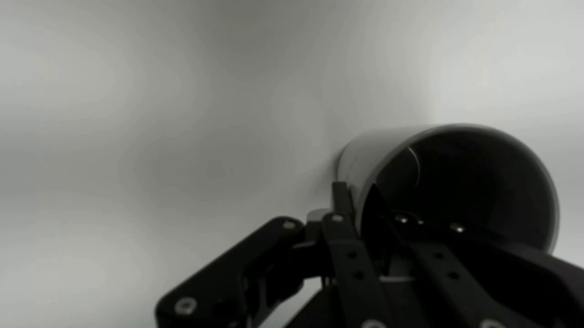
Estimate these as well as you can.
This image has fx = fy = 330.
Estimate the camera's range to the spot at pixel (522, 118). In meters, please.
0.249 meters

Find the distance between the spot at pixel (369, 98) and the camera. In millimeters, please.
252 millimeters

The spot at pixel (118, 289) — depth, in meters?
0.285 meters

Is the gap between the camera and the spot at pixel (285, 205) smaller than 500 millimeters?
yep

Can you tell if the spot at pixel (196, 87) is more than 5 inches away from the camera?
yep

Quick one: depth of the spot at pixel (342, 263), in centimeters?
9.4 centimeters

